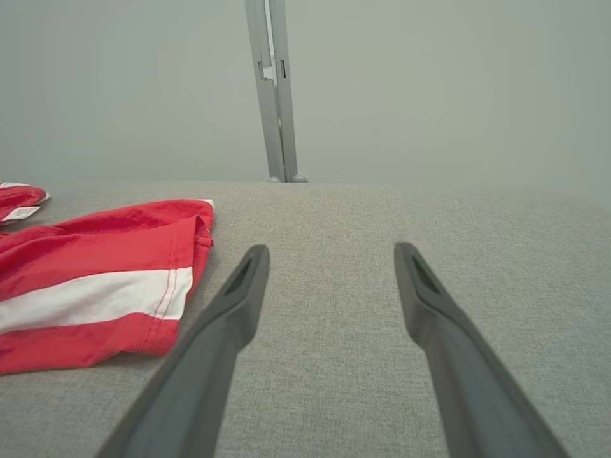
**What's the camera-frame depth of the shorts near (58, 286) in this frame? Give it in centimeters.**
Estimated at 23 cm.

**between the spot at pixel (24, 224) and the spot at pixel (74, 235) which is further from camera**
The spot at pixel (24, 224) is deeper.

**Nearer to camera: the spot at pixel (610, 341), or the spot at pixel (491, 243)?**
The spot at pixel (610, 341), I think.

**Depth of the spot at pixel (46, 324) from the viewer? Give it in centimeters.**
22 cm.

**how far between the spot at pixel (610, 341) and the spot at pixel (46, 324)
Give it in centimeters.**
About 39 cm apart.

